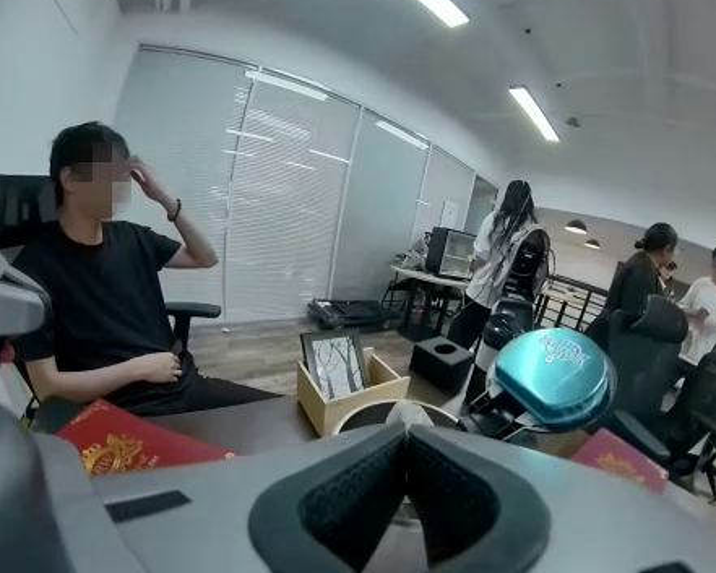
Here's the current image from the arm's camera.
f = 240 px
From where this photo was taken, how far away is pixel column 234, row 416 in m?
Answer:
0.37
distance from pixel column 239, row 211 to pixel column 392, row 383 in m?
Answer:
2.26
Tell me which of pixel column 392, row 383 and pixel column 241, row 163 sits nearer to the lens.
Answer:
pixel column 392, row 383
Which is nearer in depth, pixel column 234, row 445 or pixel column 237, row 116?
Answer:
pixel column 234, row 445
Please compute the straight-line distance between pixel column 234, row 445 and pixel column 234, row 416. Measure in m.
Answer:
0.06
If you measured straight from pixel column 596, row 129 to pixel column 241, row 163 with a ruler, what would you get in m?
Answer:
4.83
